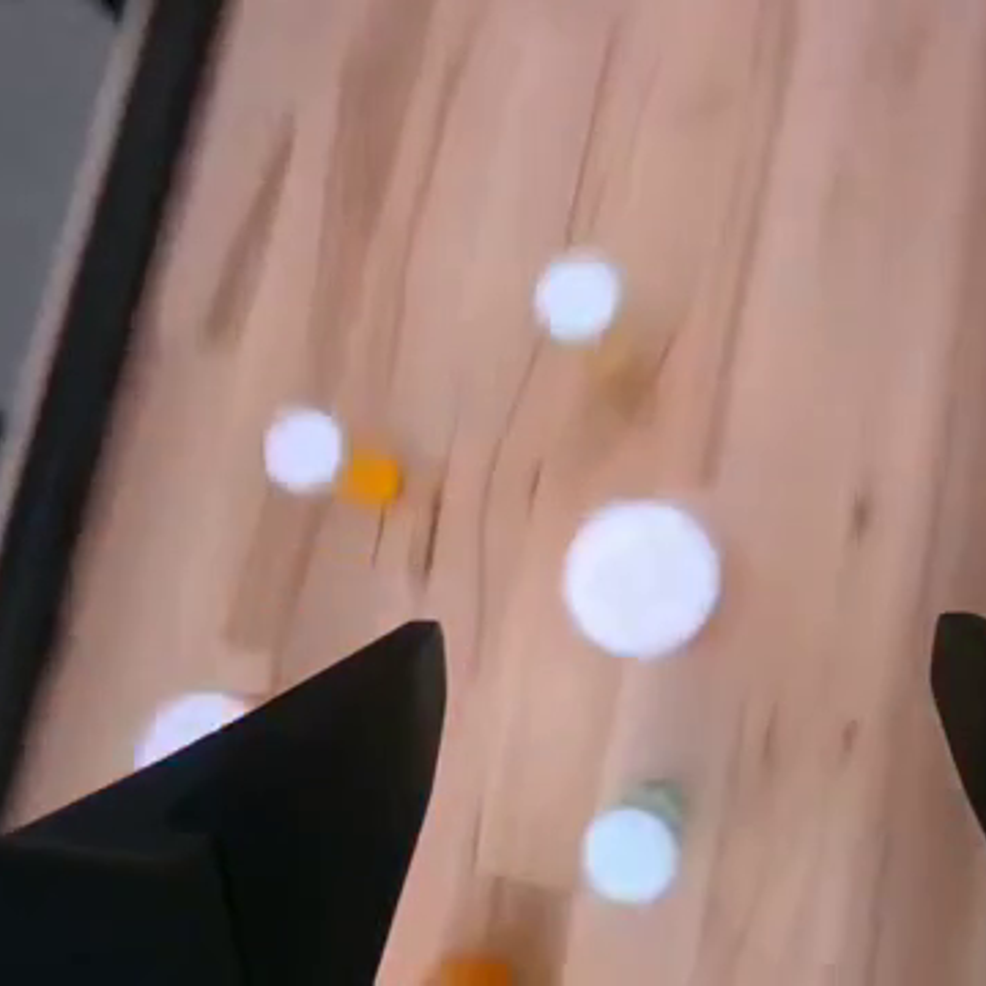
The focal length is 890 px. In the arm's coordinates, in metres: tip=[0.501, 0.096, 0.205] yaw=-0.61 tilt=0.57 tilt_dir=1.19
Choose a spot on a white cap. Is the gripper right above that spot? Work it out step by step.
White cap: pixel (639, 562)
Where the gripper would land: (721, 674)
Gap right in the picture ≈ -0.020 m
Gap up in the picture ≈ 0.030 m
Picture right, in the arm's axes = (cos(yaw), sin(yaw)) = (cos(-0.61), sin(-0.61)) = (0.820, -0.573)
Picture up, in the arm's axes = (-sin(yaw), cos(yaw)) = (0.573, 0.820)
Move = gap right · picture right + gap up · picture up = -0.020 · (0.820, -0.573) + 0.030 · (0.573, 0.820) = (0.001, 0.036) m
Goal = tip + move = (0.501, 0.096) + (0.001, 0.036) = (0.502, 0.132) m
Length of the move = √(0.001² + 0.036²) = 0.036 m
Lined up (within 0.02 m)? 0.036 ≥ 0.02, so no
